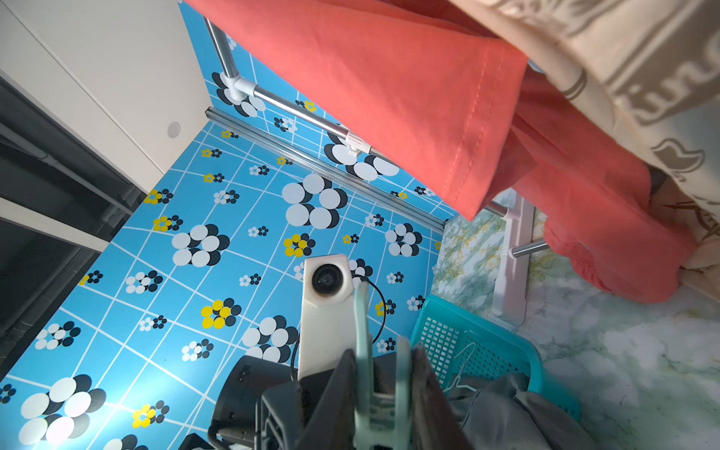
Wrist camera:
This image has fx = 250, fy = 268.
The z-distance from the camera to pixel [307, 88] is 12.5 cm.
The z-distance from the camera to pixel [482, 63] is 11.0 cm.
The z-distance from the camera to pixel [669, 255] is 23.0 cm.
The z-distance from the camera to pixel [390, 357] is 16.3 cm.
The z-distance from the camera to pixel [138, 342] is 68.2 cm.
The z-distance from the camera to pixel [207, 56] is 72.7 cm.
